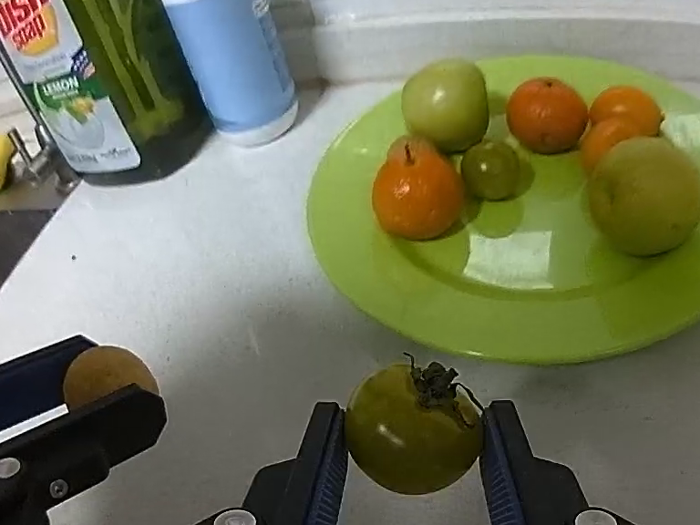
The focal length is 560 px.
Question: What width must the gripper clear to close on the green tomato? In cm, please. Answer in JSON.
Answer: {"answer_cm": 2.9}

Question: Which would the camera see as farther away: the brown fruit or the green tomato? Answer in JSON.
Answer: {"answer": "brown fruit"}

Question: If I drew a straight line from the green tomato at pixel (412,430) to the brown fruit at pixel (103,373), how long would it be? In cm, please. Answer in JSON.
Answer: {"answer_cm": 8.7}

